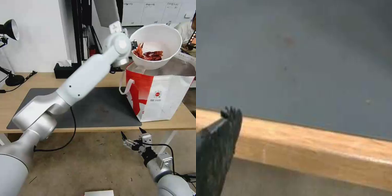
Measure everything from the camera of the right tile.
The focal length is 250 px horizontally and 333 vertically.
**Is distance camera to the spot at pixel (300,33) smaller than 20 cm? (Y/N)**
N

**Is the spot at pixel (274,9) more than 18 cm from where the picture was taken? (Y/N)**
Y

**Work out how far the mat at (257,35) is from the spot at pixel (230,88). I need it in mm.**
98 mm

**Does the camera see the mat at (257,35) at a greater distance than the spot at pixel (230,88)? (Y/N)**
Y

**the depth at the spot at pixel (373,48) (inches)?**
12.3 in

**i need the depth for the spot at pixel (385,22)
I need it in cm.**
35.8 cm

